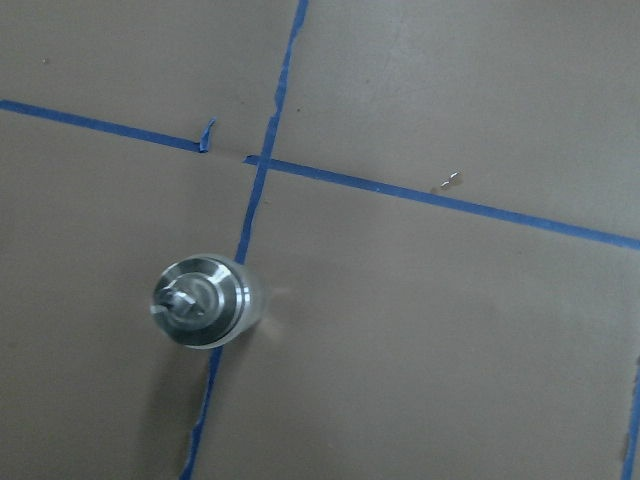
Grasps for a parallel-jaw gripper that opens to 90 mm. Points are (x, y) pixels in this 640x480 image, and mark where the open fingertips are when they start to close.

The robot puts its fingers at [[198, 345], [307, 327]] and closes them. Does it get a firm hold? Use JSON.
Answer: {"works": false, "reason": "finger_hits_object"}

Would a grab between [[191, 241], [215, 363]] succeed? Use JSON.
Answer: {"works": true}

